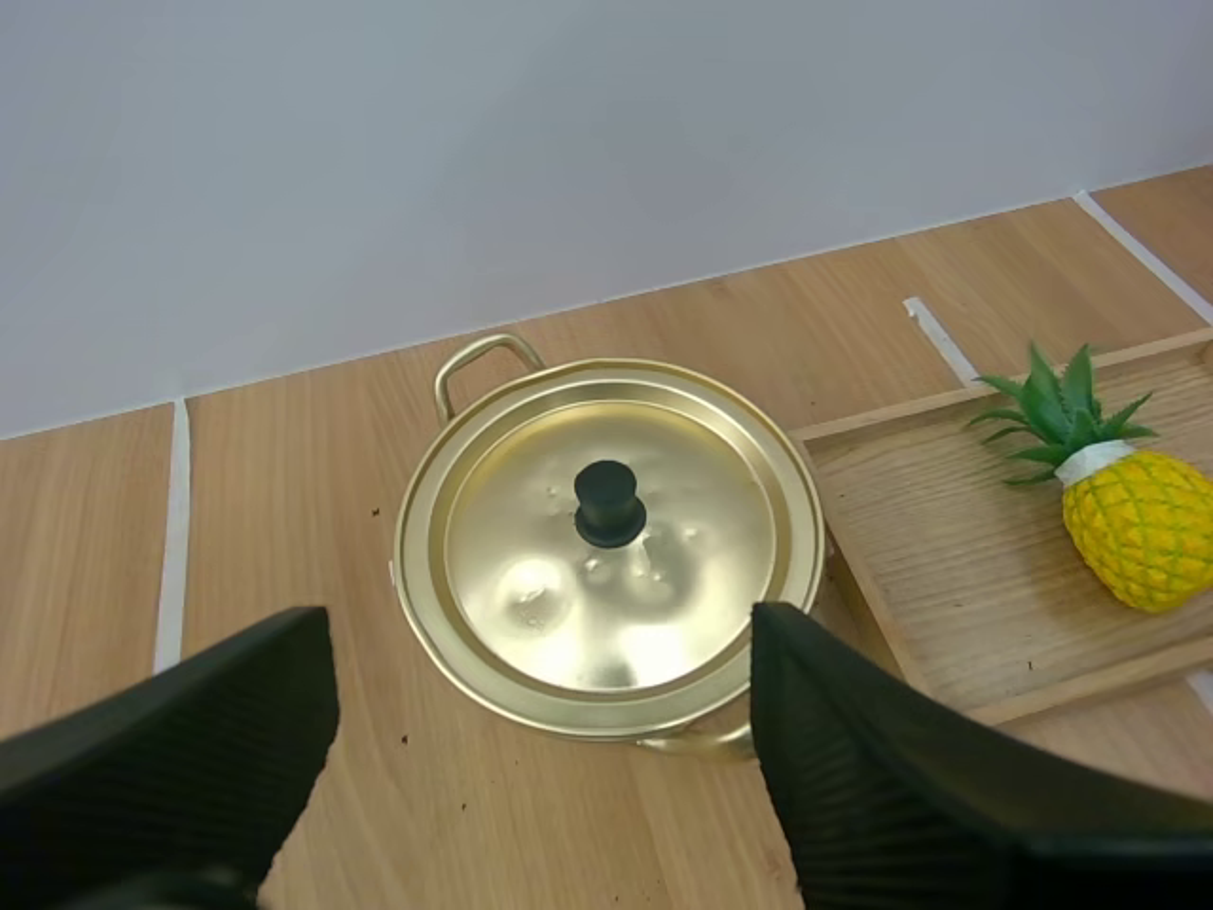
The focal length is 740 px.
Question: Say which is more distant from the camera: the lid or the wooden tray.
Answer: the wooden tray

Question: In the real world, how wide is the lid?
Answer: 16.8 cm

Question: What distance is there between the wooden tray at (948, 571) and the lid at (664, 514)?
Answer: 15.2 cm

